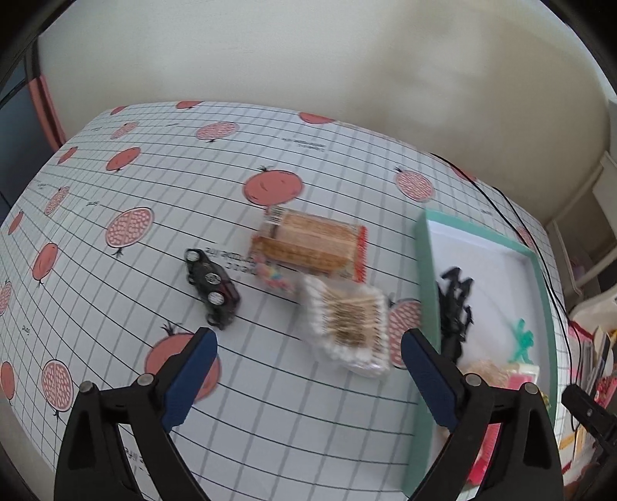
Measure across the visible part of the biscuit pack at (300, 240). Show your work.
Real size ≈ 9.5 cm
Endpoints: (256, 231), (365, 255)
Size in the image = √((365 - 256)² + (255 - 231)²) = 112 px
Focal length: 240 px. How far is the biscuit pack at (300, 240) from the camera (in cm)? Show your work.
Distance = focal length · real size / size in the image = 240 · 9.5 / 112 = 20.4 cm
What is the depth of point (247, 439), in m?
0.141
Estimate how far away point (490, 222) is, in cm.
29.6
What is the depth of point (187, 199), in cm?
24.7
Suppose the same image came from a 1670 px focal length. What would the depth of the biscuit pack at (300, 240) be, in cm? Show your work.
Distance = focal length · real size / size in the image = 1670 · 9.5 / 112 = 141.7 cm
